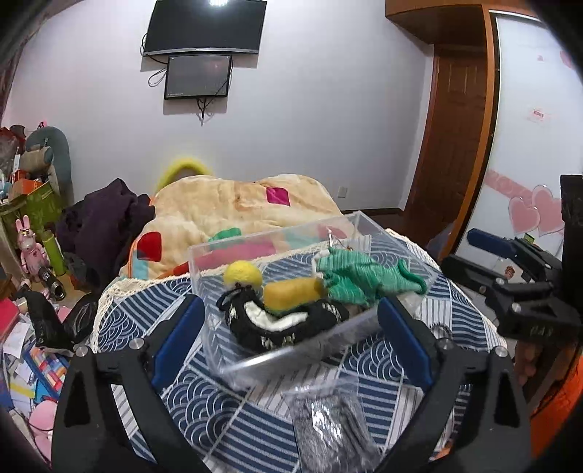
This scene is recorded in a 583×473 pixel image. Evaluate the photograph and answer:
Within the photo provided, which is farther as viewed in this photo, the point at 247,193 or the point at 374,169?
the point at 374,169

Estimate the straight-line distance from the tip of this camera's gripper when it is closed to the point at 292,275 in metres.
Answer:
0.191

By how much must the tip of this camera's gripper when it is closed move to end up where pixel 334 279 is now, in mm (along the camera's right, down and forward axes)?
(43, 9, 88)

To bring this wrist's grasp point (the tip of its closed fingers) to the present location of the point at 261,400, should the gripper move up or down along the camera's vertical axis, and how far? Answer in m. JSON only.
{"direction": "down", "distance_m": 0.125}

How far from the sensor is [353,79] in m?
1.410

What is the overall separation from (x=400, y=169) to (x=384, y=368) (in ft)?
7.576

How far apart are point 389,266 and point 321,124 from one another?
1.527 metres

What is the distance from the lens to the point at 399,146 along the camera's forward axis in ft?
6.332

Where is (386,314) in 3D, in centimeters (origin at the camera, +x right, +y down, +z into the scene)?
(4.7, 4.0, 10.0)

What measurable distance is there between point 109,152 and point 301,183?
4.205 feet

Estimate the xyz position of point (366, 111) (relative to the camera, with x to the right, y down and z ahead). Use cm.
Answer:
(61.9, -104.0, 160.0)

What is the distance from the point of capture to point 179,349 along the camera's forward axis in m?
0.077

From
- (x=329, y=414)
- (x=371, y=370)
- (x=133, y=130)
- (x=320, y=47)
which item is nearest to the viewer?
(x=329, y=414)

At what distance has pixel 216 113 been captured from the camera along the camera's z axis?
1.220 m

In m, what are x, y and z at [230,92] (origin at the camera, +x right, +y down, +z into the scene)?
(-0.393, -0.911, 1.180)

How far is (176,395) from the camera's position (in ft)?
0.527

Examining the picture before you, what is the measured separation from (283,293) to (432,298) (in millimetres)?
231

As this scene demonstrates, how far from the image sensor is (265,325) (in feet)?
0.550

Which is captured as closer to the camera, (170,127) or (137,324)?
(137,324)

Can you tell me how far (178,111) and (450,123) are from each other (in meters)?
2.253

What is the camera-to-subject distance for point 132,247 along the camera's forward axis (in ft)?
1.658

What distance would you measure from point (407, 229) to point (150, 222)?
2.220 metres

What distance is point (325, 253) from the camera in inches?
11.02

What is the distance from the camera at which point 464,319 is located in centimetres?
24.2

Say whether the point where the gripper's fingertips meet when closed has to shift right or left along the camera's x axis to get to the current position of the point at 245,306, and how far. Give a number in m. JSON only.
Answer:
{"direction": "left", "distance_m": 0.042}

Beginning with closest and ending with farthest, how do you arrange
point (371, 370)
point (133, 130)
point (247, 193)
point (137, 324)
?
point (371, 370) → point (137, 324) → point (247, 193) → point (133, 130)

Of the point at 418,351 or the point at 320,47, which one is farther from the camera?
the point at 320,47
